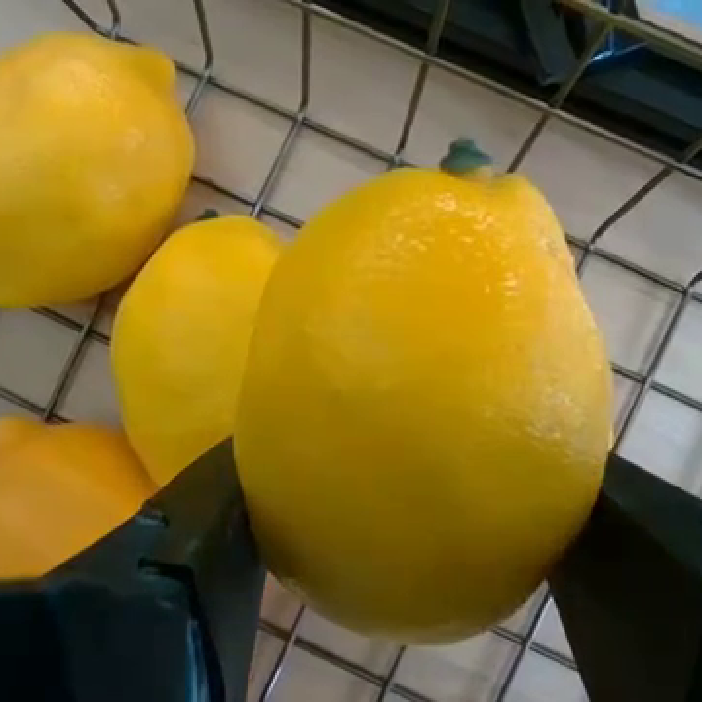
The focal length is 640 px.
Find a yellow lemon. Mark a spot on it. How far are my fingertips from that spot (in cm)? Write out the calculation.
Where the fingertips would meet: pixel (399, 455), depth ≈ 10.9 cm
Yellow lemon: pixel (182, 324), depth ≈ 13.0 cm
Forward = object depth − fingertip depth = 13.0 − 10.9 = 2.1 cm
Right of the fingertips ≈ -4.2 cm
Down from the fingertips ≈ -2.3 cm
Distance = √(forward² + right² + down²) = √(2.1² + (-4.2)² + (-2.3)²) = 5.2 cm
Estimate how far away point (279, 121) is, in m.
0.178
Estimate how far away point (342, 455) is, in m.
0.074
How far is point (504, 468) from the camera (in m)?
0.072
